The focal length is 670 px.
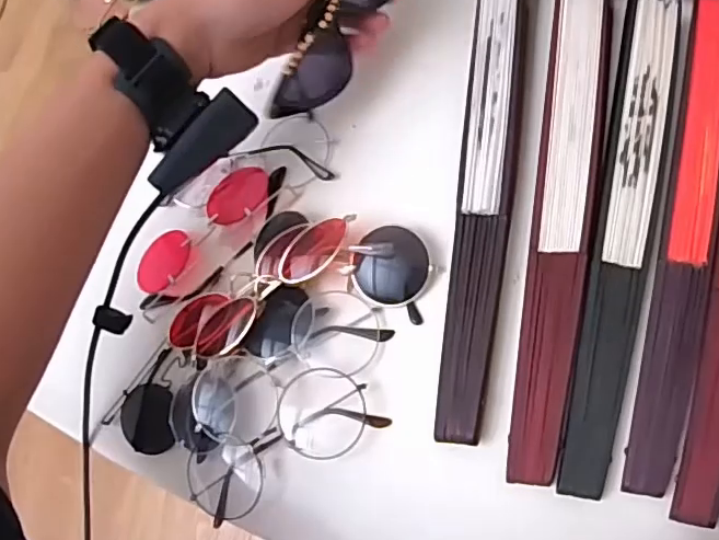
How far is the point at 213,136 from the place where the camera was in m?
0.38

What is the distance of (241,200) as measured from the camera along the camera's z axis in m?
0.45

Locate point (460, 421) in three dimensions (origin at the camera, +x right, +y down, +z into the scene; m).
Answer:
(0.055, 0.083, 0.361)

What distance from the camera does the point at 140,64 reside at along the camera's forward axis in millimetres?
336

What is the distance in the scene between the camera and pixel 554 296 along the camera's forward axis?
1.205 feet

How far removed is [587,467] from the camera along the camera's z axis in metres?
0.34

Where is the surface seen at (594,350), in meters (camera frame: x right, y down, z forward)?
(0.129, 0.044, 0.353)

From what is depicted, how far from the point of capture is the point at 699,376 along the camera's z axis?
33.2 centimetres

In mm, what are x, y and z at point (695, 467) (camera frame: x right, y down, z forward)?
(181, 105, 320)

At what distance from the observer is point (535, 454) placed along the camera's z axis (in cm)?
34.8

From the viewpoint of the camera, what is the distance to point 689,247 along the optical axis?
34.9 cm

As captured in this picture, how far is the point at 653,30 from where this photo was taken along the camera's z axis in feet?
1.27
